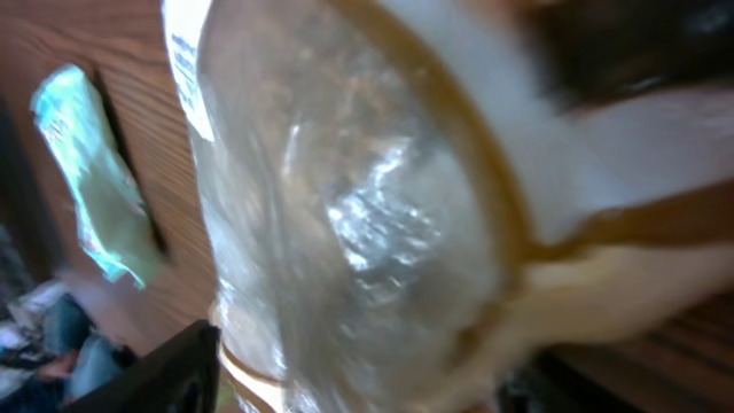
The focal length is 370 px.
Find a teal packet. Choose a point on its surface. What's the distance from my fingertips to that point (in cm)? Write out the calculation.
Where the fingertips would meet: at (363, 341), depth ≈ 9.5 cm
Teal packet: at (112, 223), depth ≈ 21.0 cm
Ahead = object depth − fingertip depth = 21.0 − 9.5 = 11.5 cm
Right of the fingertips ≈ -14.3 cm
Down from the fingertips ≈ -2.5 cm
Total distance = √(ahead² + right² + down²) = √(11.5² + (-14.3)² + (-2.5)²) = 18.5 cm
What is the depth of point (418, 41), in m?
0.08
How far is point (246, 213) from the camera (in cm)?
13.8
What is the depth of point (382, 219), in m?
0.10
